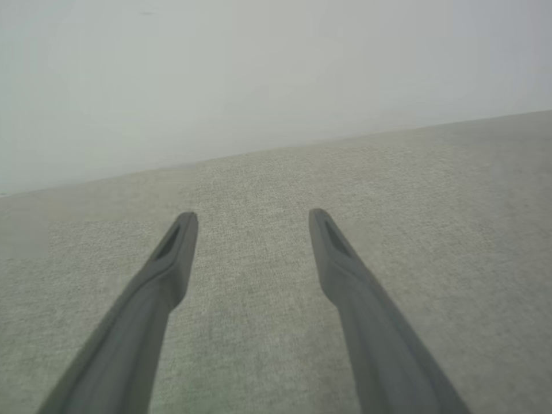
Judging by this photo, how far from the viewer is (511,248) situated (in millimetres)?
170

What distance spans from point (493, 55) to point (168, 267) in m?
0.68

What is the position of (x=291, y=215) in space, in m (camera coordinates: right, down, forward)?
(0.011, 0.006, 0.212)

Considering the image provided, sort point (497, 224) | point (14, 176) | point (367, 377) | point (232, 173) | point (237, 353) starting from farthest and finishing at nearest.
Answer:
point (14, 176) → point (232, 173) → point (497, 224) → point (237, 353) → point (367, 377)

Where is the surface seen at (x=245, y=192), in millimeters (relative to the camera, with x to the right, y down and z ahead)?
(-27, -13, 247)

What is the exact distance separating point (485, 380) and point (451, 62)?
559 mm

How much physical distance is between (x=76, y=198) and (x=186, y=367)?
23.1cm

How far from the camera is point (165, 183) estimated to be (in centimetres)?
28.2

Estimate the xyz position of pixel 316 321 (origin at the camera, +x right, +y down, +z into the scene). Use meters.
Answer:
(0.020, 0.057, 0.141)

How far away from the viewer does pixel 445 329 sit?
0.13 metres

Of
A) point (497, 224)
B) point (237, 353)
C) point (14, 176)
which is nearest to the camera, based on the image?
point (237, 353)

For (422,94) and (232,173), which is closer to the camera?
(232,173)

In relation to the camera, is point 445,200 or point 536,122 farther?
point 536,122

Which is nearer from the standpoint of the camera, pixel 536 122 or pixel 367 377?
pixel 367 377

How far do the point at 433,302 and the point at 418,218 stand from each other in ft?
0.23

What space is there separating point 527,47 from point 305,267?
669 mm

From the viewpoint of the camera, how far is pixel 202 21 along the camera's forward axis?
390 mm

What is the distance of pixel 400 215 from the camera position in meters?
0.20

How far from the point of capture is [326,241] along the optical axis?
0.09 m

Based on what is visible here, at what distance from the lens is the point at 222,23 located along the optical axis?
0.40m

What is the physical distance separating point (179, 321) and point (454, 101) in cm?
62.6

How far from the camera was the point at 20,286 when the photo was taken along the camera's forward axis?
6.76 inches

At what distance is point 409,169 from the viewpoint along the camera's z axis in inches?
10.19
